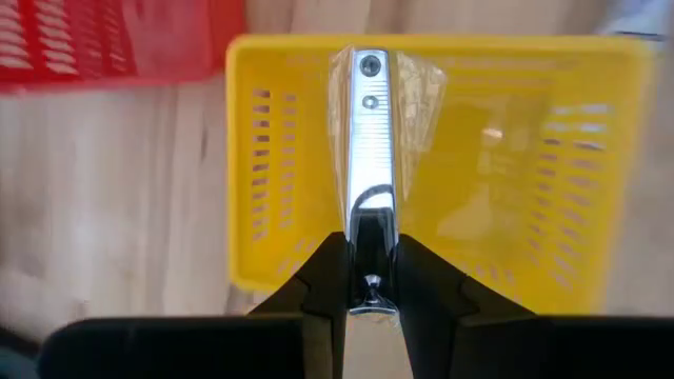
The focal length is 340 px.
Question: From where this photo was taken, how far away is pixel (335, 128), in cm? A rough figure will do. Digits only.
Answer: 11

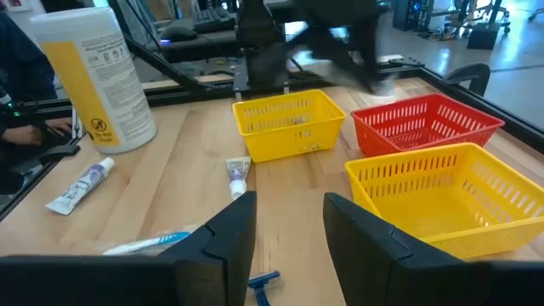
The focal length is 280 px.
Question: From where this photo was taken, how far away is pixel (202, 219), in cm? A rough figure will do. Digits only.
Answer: 33

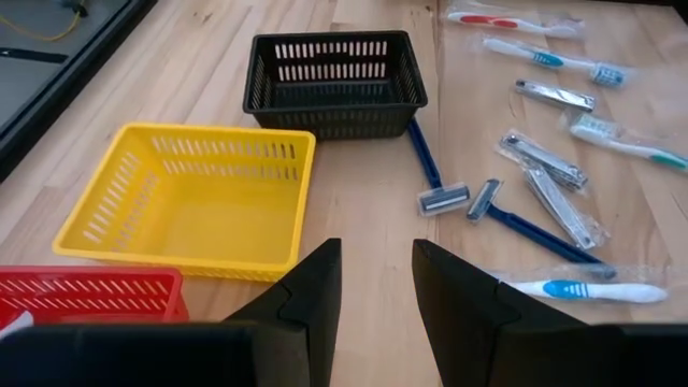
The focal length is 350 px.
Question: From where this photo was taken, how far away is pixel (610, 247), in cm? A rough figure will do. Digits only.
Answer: 28

